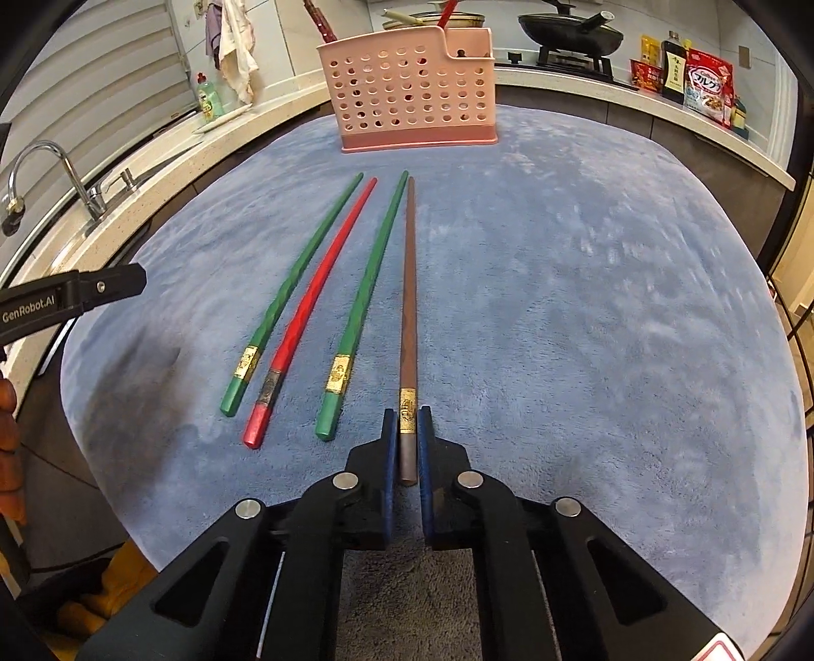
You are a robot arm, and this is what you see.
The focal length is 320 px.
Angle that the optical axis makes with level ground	52°
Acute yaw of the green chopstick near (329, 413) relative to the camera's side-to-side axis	78°
